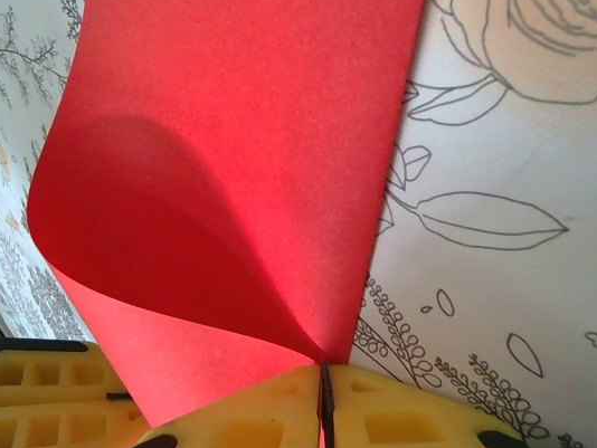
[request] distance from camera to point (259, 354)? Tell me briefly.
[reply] It's about 101mm away.
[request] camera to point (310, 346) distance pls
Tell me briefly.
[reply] Roughly 91mm.
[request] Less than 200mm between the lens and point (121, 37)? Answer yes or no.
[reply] yes
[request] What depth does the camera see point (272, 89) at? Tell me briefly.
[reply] Looks like 76mm.
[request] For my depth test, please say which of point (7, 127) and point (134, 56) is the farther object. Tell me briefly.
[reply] The farther one is point (7, 127).
